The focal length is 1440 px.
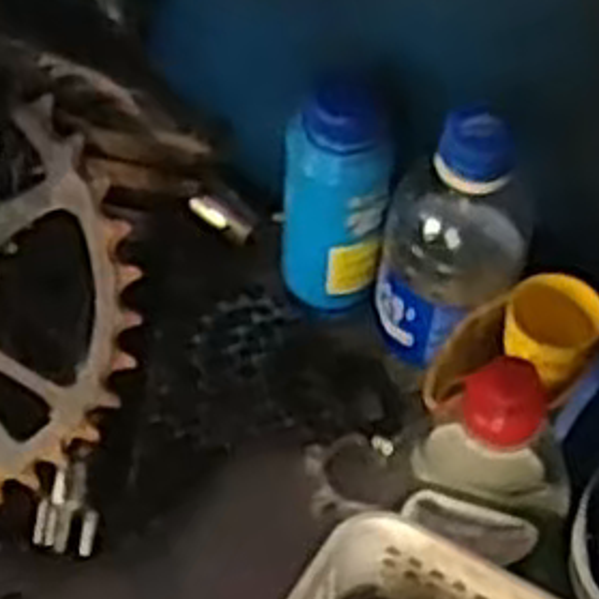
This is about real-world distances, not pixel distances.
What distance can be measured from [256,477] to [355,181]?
14.3cm

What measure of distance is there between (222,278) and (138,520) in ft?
0.44

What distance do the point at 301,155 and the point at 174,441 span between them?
138mm

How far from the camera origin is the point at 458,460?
0.57 m

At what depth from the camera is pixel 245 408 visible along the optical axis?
2.123 feet

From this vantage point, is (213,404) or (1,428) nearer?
(1,428)

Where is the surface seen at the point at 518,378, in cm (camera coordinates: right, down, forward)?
(7.9, 2.9, 51.7)

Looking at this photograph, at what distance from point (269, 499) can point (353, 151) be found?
0.16m

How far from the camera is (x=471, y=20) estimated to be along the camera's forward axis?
587 mm

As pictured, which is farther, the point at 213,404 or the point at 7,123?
the point at 213,404

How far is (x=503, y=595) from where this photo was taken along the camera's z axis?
1.841ft

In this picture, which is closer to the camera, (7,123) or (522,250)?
(7,123)

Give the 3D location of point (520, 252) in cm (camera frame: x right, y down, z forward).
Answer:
(9.7, -2.1, 63.0)

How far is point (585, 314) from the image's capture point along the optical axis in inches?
24.12

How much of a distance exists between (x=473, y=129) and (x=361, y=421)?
169mm

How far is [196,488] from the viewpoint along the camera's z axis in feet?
2.11

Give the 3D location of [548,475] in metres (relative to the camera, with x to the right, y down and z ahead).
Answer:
(0.101, 0.072, 0.585)

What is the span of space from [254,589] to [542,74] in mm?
254

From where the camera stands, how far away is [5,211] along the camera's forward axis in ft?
1.25

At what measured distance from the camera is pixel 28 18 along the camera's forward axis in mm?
275

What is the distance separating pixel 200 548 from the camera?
2.082 ft
